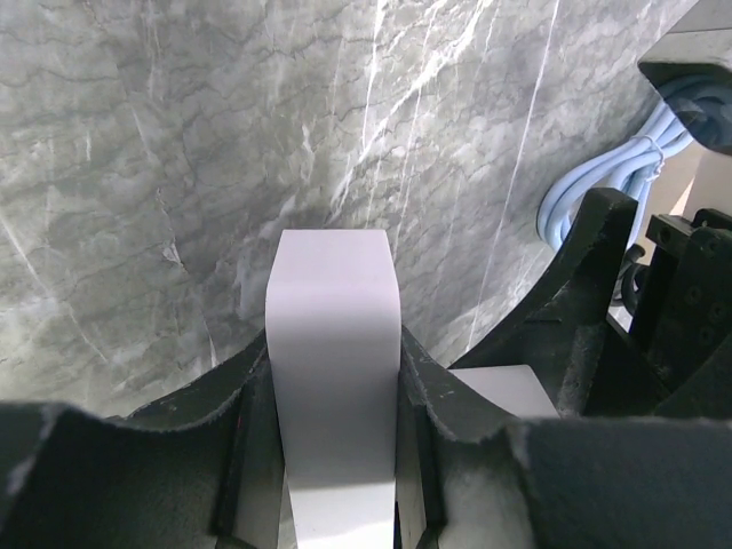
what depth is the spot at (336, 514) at ~5.2 inches
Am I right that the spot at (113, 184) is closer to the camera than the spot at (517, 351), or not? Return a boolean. true
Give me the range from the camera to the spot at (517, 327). ~6.7 inches
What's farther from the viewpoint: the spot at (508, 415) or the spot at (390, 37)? the spot at (390, 37)
